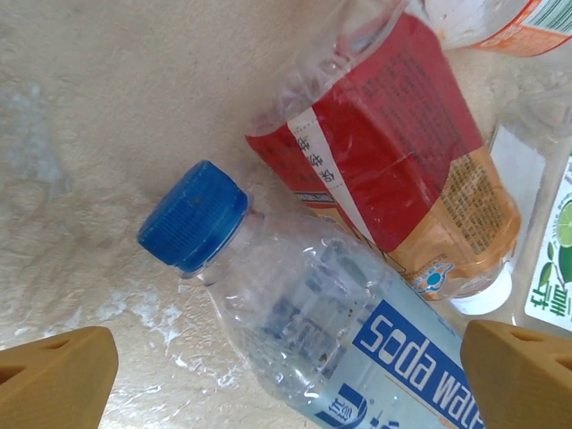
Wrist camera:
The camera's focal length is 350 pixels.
In the photo, the lime label is found to the right of the gripper.
The TCP must translate sideways to align with the blue cap, by 2 centimetres to the left.
Horizontally, the blue-labelled bottle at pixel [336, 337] is offset from the gripper to the right.
